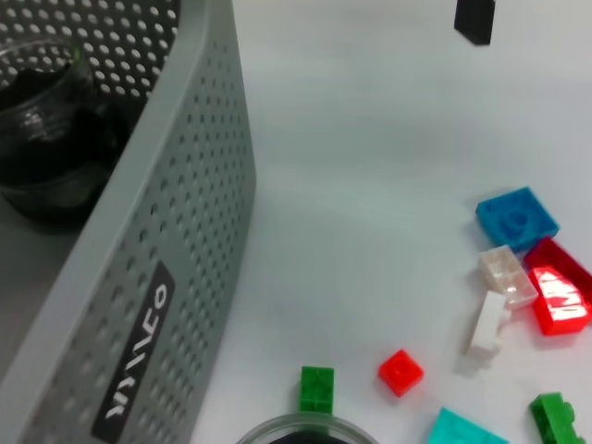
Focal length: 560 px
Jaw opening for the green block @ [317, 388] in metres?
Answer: around 0.015m
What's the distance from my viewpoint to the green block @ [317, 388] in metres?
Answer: around 0.264m
